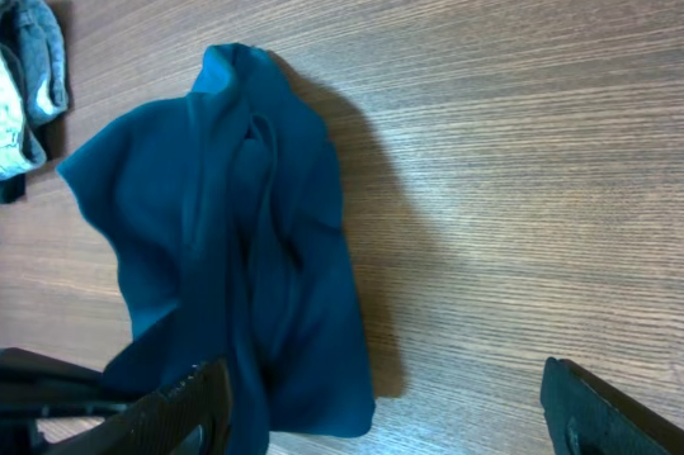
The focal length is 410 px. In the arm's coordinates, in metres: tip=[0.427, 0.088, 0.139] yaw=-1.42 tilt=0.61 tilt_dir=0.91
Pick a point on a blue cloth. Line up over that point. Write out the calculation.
Blue cloth: at (240, 301)
Spot straight below the gripper: (514, 290)
Error right in the picture ~ -0.130 m
Error up in the picture ~ -0.005 m
Picture right, in the arm's axes = (cos(yaw), sin(yaw)) = (cos(-1.42), sin(-1.42)) = (0.150, -0.989)
Picture up, in the arm's axes = (-sin(yaw), cos(yaw)) = (0.989, 0.150)
Move = error right * picture right + error up * picture up = -0.130 * (0.150, -0.989) + (-0.005) * (0.989, 0.150) = (-0.024, 0.128) m
New position = tip + move = (0.427, 0.088) + (-0.024, 0.128) = (0.403, 0.216) m
Distance to move = sqrt((-0.024)**2 + 0.128**2) = 0.130 m
Lined up before the move (within 0.02 m)? 0.130 >= 0.02, so no
